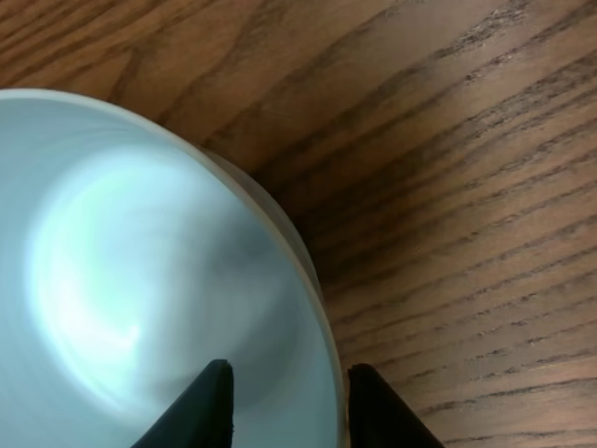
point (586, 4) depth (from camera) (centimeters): 10
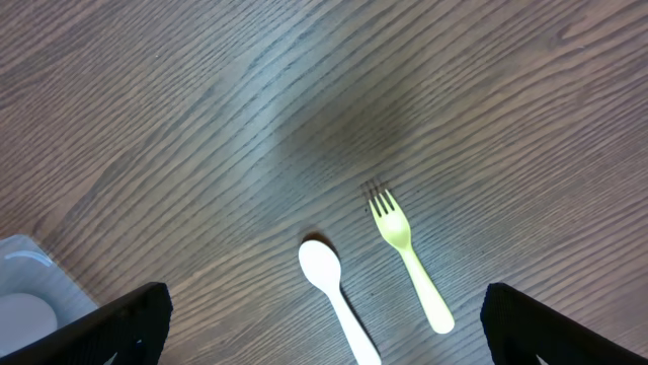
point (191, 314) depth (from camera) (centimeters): 31
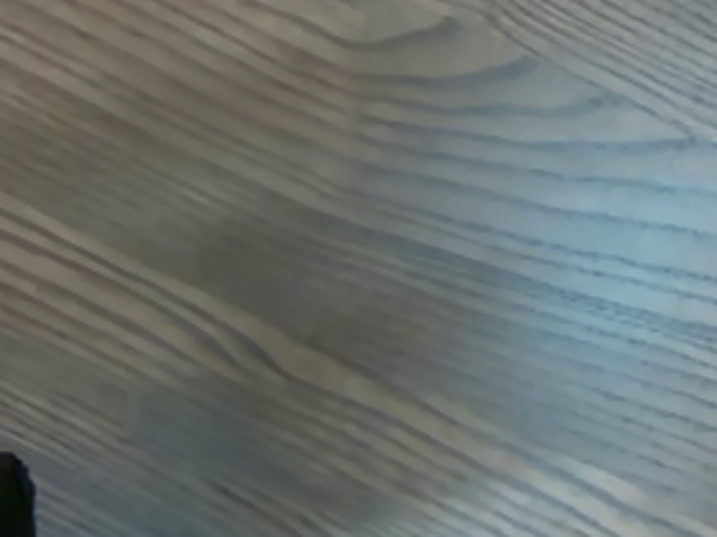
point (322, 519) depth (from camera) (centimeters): 31
